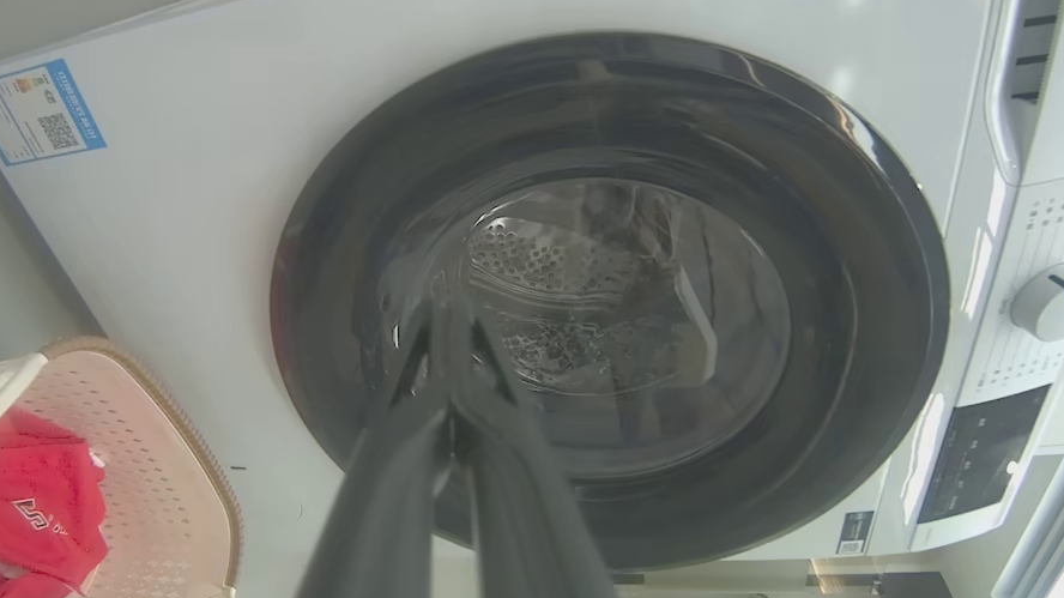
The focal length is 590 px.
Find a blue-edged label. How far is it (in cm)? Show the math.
Position in the image: (25, 106)
Opposite edges: (19, 71), (45, 157)
Apparent size = sqrt((45 - 19)^2 + (157 - 71)^2) = 90 px
Real size ≈ 6.8 cm
Distance from the camera = focal length * real size / apparent size = 590 * 6.8 / 90 = 44.6 cm
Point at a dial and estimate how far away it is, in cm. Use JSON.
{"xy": [1059, 301], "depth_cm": 41.1}
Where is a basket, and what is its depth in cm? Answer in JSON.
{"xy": [175, 519], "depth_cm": 55.7}
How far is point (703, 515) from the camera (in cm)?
50.3
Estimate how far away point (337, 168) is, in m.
0.40
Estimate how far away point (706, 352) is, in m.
0.48
